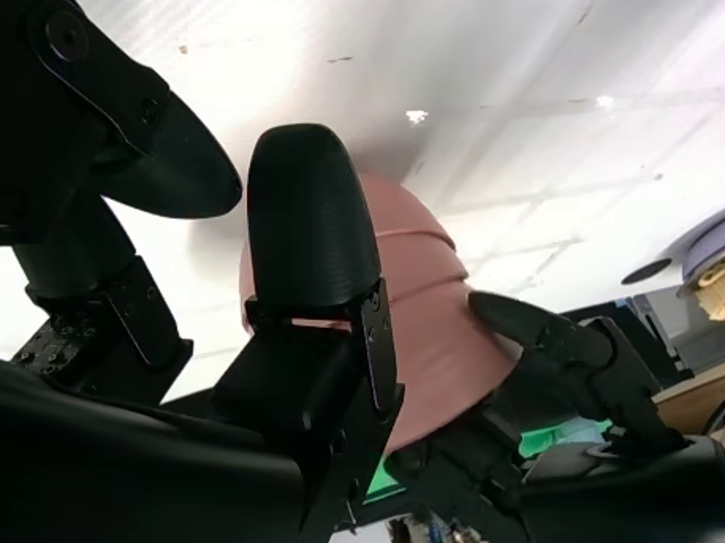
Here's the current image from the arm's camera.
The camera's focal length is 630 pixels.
### How far back is the surface at (382, 192) relative to the surface at (523, 518), as seen by the camera in mm?
Roughly 72 mm

### How far into the scene is the surface at (432, 89), counting from the camera in mm?
Roughly 317 mm

### Distance of the surface at (671, 81) from camera < 700 mm? Reply YES or NO.
YES

### i need the depth for the surface at (521, 507)
Give it in mm.
Roughly 267 mm

